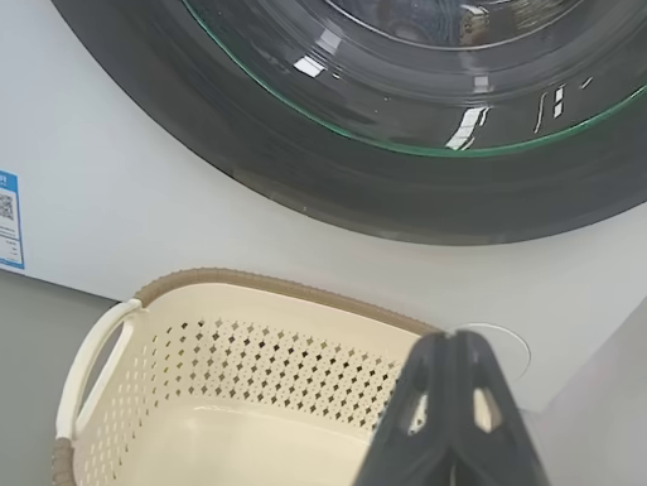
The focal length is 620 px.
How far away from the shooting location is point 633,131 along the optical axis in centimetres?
34.3

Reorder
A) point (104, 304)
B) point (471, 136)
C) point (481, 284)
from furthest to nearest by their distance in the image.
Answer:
1. point (104, 304)
2. point (481, 284)
3. point (471, 136)

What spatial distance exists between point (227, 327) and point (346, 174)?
0.18 m

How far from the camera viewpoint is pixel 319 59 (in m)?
0.40

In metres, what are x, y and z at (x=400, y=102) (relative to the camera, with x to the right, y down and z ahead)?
(0.050, -0.090, 0.396)

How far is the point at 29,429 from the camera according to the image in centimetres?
51.0

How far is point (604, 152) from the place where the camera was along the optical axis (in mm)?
355

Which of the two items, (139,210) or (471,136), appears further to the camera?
(139,210)

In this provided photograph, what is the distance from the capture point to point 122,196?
49.7 cm

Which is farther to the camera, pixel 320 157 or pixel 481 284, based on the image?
pixel 481 284

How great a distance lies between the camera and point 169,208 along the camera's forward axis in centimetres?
49.7

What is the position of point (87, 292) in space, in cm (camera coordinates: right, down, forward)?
(-19.7, 4.3, 58.2)

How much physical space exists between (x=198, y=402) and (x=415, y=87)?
0.32m

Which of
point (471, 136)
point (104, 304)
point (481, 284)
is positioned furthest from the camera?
point (104, 304)

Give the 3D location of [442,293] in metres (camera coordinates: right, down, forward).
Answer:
(0.099, 0.044, 0.509)

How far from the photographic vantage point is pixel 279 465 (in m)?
0.53

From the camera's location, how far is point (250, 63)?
38.4 cm

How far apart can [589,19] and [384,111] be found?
14.1 centimetres

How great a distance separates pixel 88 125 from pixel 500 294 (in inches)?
12.97

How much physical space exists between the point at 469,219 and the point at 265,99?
15.0 cm

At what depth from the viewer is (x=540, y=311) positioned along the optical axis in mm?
503

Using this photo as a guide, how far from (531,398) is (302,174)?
1.139ft
